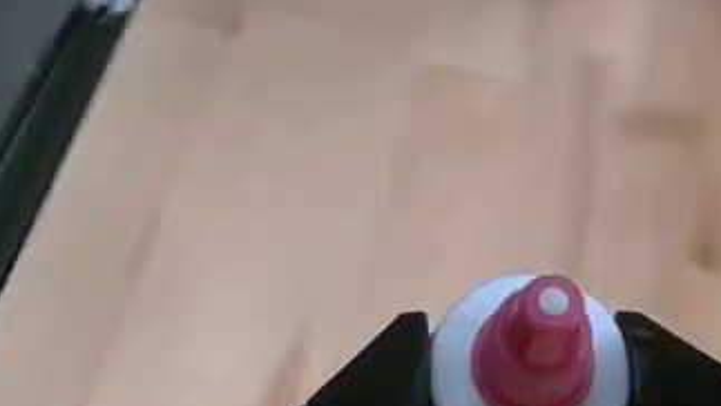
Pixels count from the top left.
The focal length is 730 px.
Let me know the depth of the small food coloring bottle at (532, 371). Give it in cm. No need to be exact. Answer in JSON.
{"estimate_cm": 8}
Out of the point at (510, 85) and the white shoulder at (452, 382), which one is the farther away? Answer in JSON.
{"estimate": "point at (510, 85)"}
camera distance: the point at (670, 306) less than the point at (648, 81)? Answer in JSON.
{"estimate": true}
